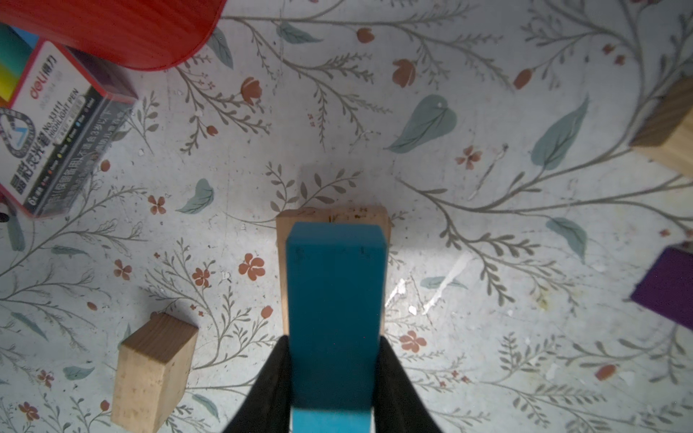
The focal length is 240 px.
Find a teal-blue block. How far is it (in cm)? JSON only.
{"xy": [335, 254], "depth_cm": 7.0}
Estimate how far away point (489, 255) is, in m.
0.128
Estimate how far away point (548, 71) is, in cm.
10.8
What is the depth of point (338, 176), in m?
0.130
